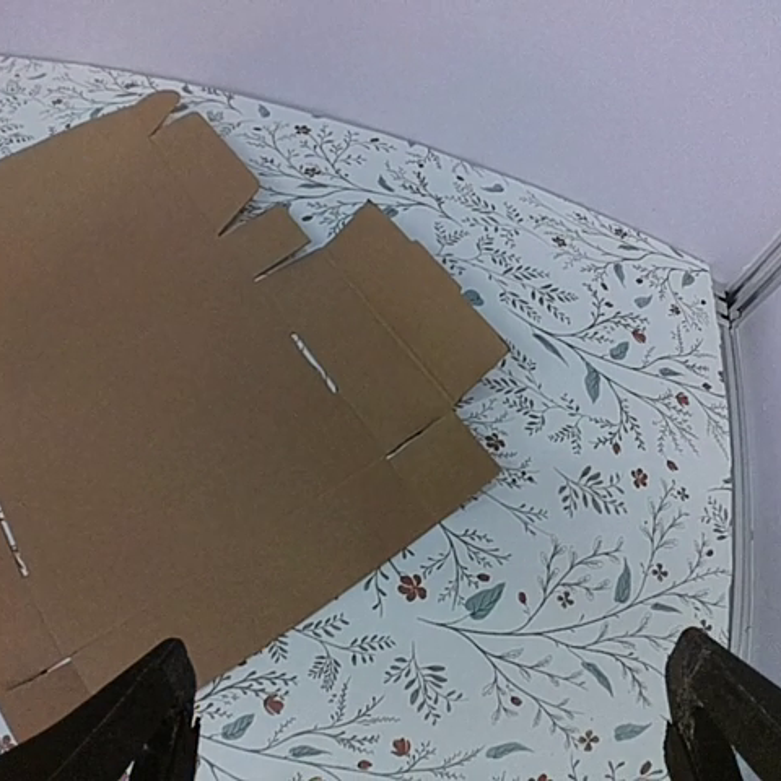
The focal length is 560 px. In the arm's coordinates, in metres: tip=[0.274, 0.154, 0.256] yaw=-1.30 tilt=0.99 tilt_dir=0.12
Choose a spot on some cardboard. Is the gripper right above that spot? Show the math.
Cardboard: at (217, 430)
Spot straight below the gripper: (337, 682)
Offset right in the image ~ -0.090 m
Offset up in the image ~ 0.161 m
Image right, in the arm's axes = (cos(yaw), sin(yaw)) = (cos(-1.30), sin(-1.30)) = (0.267, -0.964)
Image up, in the arm's axes = (-sin(yaw), cos(yaw)) = (0.964, 0.267)
Move = offset right * image right + offset up * image up = -0.090 * (0.267, -0.964) + 0.161 * (0.964, 0.267) = (0.131, 0.130) m
Target = tip + move = (0.274, 0.154) + (0.131, 0.130) = (0.405, 0.284) m
Length of the move = sqrt(0.131**2 + 0.130**2) = 0.185 m
Lined up (within 0.02 m)? 0.185 >= 0.02, so no
